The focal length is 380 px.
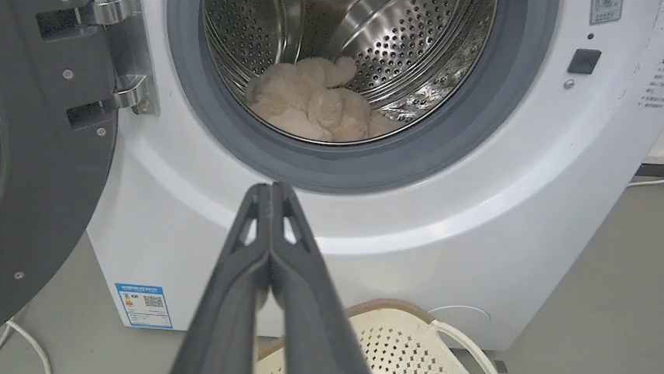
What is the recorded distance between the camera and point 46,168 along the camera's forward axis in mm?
285

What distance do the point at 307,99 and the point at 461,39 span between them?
34.5cm

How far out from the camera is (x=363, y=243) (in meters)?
0.48

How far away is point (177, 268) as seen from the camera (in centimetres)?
48.8

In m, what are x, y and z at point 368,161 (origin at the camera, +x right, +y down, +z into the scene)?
(0.040, -0.030, 0.457)

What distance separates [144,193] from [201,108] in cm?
12.6

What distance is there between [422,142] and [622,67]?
18.8 centimetres

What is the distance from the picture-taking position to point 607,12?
1.105 feet

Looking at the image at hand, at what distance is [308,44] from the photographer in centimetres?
69.8

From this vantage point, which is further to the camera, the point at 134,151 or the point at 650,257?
the point at 650,257

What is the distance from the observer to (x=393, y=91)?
68.6 cm

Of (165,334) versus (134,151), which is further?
(165,334)

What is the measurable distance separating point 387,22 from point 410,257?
439 millimetres

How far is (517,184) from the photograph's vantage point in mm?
439

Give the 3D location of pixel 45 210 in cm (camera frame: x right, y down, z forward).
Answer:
(-25.3, 2.2, 30.1)

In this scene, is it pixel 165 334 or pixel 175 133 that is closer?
pixel 175 133

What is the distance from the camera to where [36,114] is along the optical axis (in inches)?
10.25

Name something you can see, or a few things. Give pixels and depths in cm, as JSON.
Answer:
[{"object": "plush", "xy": [312, 110], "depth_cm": 54.3}]
